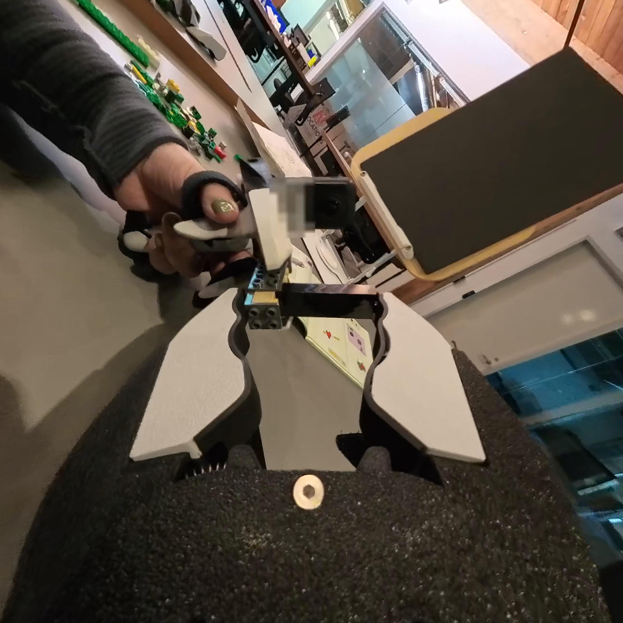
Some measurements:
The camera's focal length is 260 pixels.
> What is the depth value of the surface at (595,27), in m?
It's 2.711 m away.
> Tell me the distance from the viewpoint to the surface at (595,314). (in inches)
Roughly 112.2 in.
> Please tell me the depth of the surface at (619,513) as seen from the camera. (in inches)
The camera is 138.2 in from the surface at (619,513).
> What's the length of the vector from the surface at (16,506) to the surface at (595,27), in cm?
roughly 503.7 cm
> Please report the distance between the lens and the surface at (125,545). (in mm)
It's 43 mm away.
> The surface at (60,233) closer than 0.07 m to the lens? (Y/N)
N
